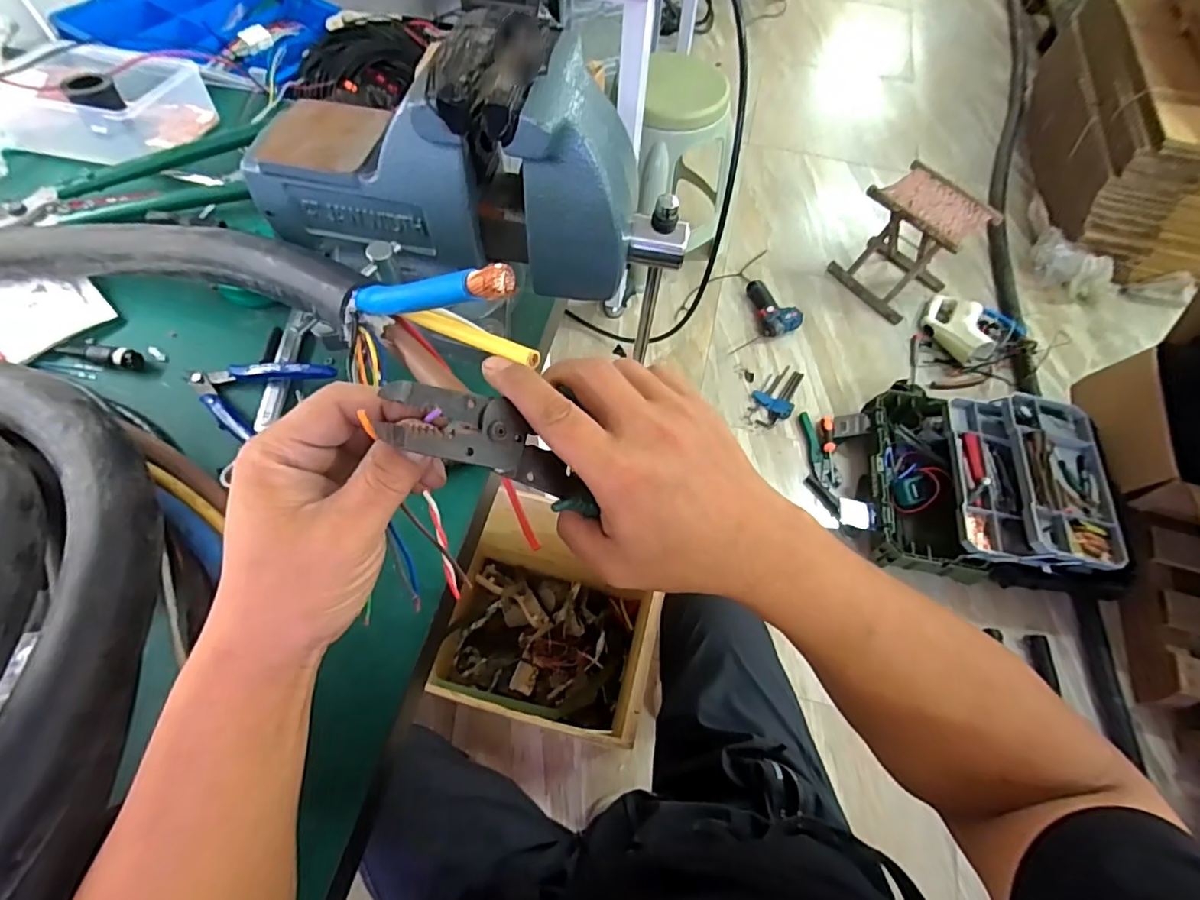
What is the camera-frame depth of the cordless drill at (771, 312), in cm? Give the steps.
Edge pixels: (756, 280), (778, 337)
Real size across the view ≈ 17.5 cm
Apparent size = sqrt((778 - 756)^2 + (337 - 280)^2) = 61 px
Focal length ≈ 550 px
Distance from the camera = focal length * real size / apparent size = 550 * 17.5 / 61 = 157.8 cm
